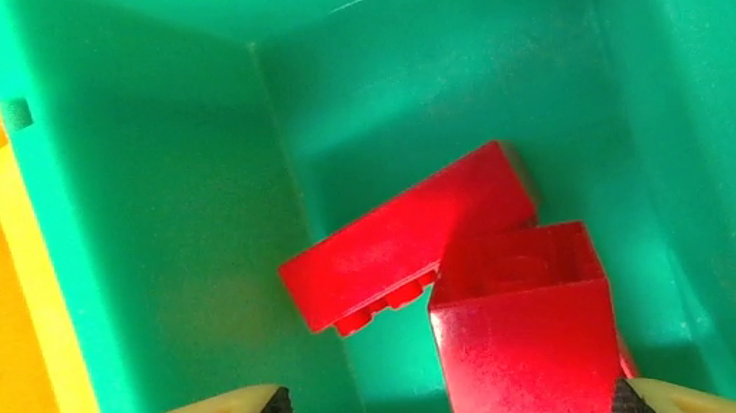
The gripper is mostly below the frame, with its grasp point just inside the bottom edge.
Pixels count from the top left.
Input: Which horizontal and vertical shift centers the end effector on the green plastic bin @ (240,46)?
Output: 6.2 centimeters to the left, then 4.2 centimeters up
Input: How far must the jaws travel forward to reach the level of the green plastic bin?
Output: 10.0 centimeters
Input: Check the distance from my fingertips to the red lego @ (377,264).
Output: 5.0 centimeters
